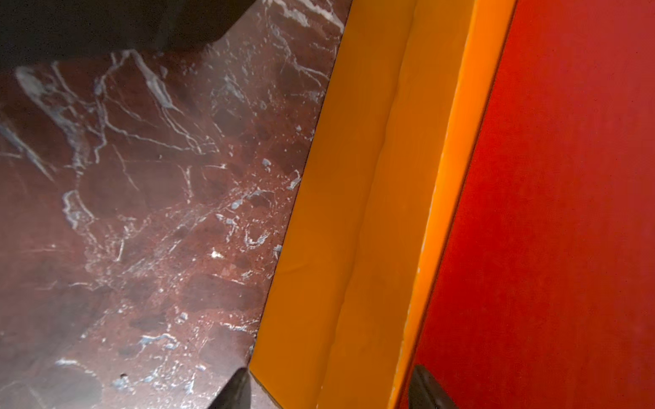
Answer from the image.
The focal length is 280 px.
<question>How far is the surface at (442, 180) to the surface at (325, 302)?</question>
<answer>9 centimeters</answer>
<question>Would the surface at (325, 302) be more than 40 centimeters from the camera in this shot? True or false?</question>
<answer>false</answer>
<question>The surface at (19, 176) — depth?</question>
<answer>13 centimeters</answer>
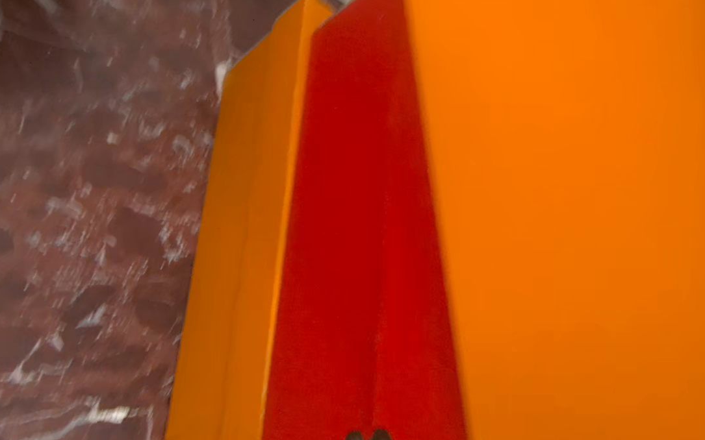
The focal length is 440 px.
<question>How far is the surface at (299, 219) to the surface at (80, 14)?</question>
<answer>22 centimeters</answer>
<question>Would the surface at (80, 14) be more than 20 centimeters from the camera in this shot? True or false?</question>
<answer>true</answer>
<question>The surface at (310, 153) — depth?</question>
<answer>25 centimeters</answer>
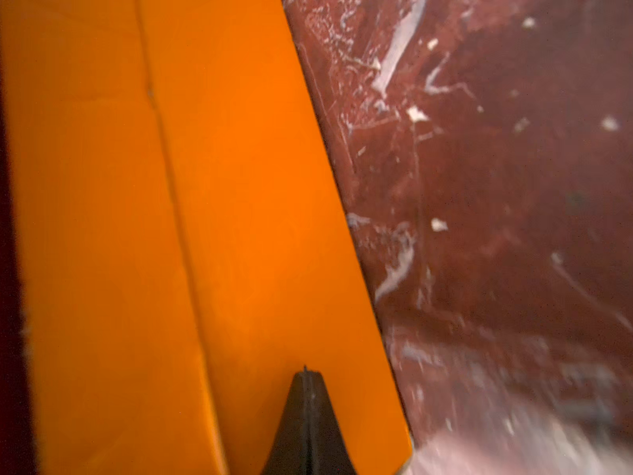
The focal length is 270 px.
<question>How far is the surface at (108, 49) to the surface at (402, 427)?</question>
<answer>17 centimeters</answer>
<question>Would the surface at (563, 306) be more than 6.2 centimeters from the camera in this shot? True or false?</question>
<answer>true</answer>
<question>The surface at (589, 37) — depth?</question>
<answer>7 centimeters</answer>
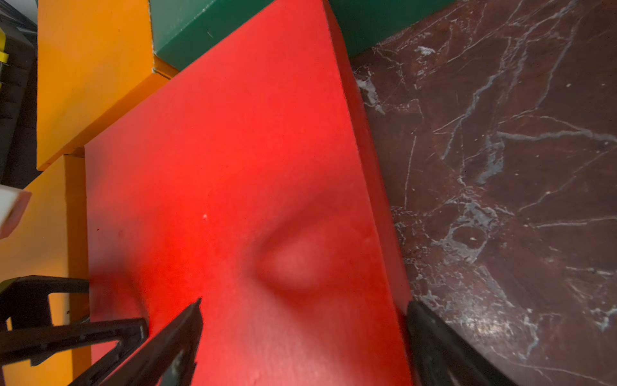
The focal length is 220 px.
<question>How far is the surface at (256, 357) to the surface at (378, 291)?</question>
<answer>7 centimeters</answer>
<question>Would the surface at (378, 291) be more than 20 centimeters from the camera in this shot? True or false?</question>
<answer>false</answer>
<question>The surface at (142, 117) — depth?</question>
<answer>17 centimeters</answer>
